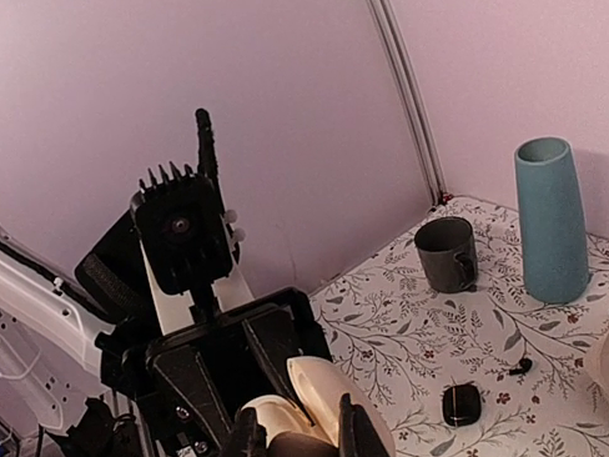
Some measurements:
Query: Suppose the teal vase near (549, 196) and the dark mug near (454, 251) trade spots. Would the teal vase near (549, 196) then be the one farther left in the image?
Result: yes
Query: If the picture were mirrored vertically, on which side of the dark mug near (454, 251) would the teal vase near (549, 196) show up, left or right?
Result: right
